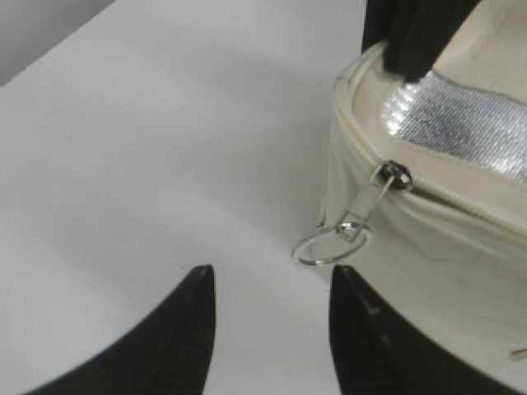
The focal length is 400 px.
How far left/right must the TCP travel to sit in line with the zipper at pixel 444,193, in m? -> Right: 0.054 m.
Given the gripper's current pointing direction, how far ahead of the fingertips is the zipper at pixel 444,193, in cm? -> 2.0 cm.
